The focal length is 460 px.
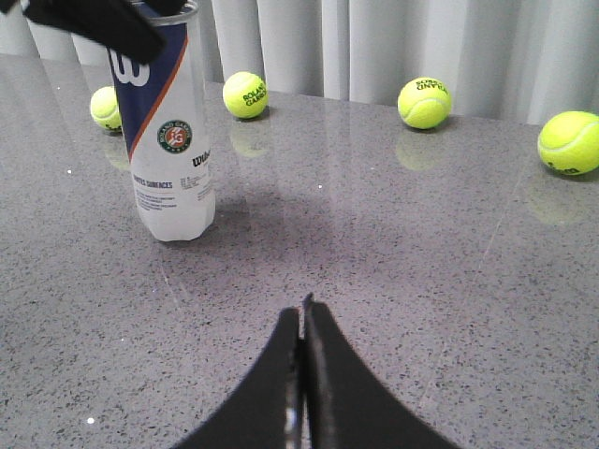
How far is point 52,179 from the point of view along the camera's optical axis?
0.588 metres

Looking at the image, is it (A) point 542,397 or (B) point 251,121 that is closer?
(A) point 542,397

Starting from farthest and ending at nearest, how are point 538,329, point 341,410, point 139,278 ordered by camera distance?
point 139,278 → point 538,329 → point 341,410

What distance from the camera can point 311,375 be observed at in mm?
89

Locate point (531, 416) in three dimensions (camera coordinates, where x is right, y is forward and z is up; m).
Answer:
(0.140, 0.277, -0.121)

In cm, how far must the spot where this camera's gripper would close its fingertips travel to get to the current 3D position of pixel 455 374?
22.7

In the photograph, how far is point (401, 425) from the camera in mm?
66

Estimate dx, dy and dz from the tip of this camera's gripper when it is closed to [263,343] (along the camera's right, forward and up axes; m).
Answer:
(-0.027, 0.222, -0.063)

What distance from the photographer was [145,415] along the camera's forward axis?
29.7 centimetres

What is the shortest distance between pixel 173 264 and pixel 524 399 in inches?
11.66

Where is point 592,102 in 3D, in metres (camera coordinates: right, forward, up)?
(0.379, 0.594, 0.142)

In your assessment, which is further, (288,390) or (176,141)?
(176,141)

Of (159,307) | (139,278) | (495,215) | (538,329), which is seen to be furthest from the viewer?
(495,215)

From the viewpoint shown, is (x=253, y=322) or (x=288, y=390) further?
(x=253, y=322)

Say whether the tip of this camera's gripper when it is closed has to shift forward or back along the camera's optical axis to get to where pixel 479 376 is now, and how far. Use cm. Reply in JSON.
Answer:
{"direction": "forward", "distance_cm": 18.6}

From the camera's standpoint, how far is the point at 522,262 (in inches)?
15.47

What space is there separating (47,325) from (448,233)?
35.5 cm

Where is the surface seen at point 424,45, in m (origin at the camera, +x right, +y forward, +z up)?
(0.183, 0.665, 0.241)

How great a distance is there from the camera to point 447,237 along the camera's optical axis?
0.430 m

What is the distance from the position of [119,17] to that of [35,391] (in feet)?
0.833

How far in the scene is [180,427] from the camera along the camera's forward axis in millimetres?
289

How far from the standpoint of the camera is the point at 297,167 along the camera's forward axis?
0.567m

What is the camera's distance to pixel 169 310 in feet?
1.231

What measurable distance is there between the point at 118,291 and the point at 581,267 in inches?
15.30

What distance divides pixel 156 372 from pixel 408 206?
0.289m

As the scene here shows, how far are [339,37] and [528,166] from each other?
344mm

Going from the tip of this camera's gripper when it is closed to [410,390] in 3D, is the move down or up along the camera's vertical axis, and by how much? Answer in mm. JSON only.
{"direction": "down", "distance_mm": 82}
